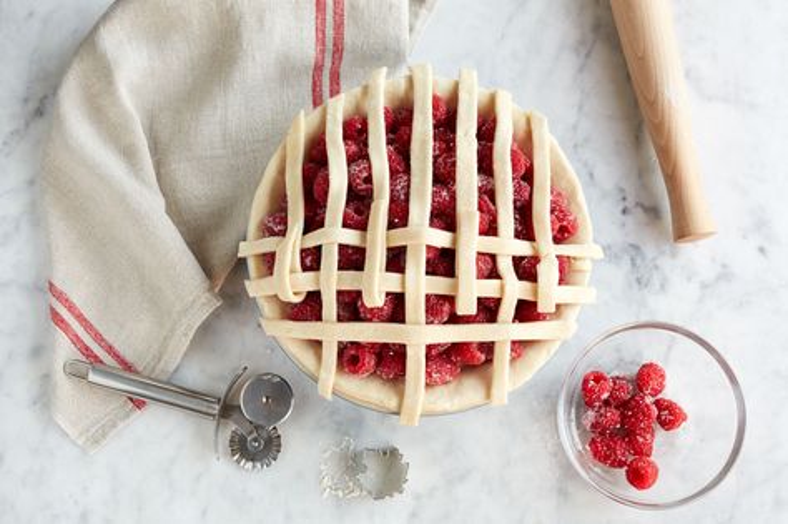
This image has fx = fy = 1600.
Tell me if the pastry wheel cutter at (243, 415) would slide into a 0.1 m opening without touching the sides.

yes

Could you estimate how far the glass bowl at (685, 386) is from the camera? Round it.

1.2 m

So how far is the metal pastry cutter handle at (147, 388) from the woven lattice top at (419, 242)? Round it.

0.3 m

